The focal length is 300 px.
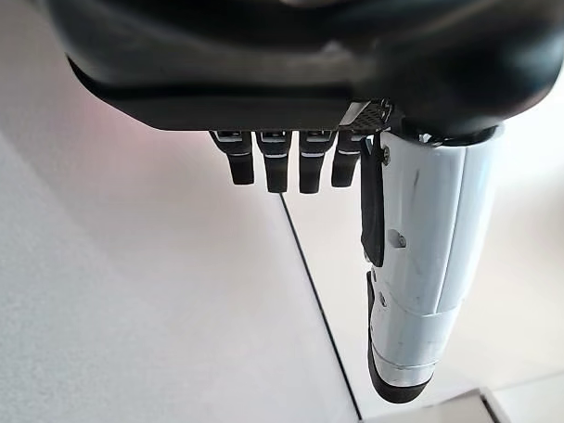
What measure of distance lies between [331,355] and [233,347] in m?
0.750

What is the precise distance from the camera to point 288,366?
44.55 inches

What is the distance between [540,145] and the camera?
1082mm

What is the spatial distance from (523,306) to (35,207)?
5.035ft

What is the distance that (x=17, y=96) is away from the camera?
685 mm

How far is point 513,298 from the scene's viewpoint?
3.608ft

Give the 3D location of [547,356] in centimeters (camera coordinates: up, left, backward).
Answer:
(-54.4, -99.5, -106.2)

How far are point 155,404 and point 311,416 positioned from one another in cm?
70.3

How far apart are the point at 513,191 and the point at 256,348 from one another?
1.119 m

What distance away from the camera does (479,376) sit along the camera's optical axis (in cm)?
114.1

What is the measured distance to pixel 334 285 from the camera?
5.015 feet

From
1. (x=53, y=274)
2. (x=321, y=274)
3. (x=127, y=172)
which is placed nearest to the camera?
(x=53, y=274)

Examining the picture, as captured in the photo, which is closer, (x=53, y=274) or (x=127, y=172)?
(x=53, y=274)

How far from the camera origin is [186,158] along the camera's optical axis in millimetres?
1154

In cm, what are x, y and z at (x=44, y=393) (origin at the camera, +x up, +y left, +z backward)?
(-30.0, 39.1, -50.3)

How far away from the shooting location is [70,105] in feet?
2.616

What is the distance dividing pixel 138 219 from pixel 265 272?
2.014 ft

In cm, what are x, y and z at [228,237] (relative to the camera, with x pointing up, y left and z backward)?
(-10.3, 20.5, -116.5)

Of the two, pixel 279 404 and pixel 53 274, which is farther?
pixel 279 404

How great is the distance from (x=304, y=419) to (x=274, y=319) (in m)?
0.363

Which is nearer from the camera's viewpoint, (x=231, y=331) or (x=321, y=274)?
(x=231, y=331)

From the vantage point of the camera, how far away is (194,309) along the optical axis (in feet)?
2.830

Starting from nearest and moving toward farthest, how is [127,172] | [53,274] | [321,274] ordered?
[53,274] < [127,172] < [321,274]
